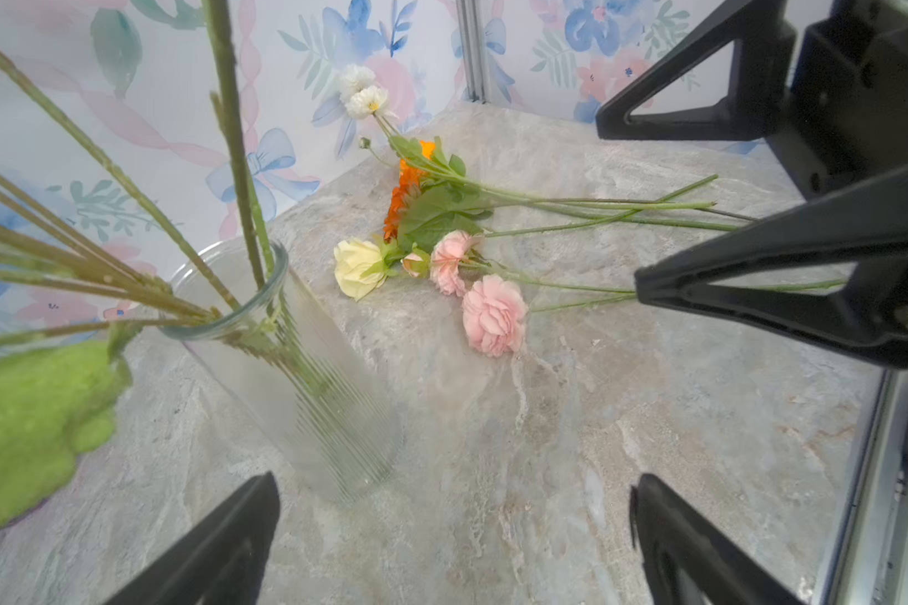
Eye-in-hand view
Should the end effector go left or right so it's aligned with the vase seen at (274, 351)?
left
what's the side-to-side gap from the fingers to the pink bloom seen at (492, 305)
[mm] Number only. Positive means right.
41
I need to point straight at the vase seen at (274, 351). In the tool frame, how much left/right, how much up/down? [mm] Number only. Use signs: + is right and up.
-95, -36
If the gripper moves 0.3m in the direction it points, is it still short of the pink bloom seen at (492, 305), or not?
no
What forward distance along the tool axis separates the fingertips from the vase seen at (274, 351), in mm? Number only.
105
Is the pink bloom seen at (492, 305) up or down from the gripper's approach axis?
down
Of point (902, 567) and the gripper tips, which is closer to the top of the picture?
the gripper tips
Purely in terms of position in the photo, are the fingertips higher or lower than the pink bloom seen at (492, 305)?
lower
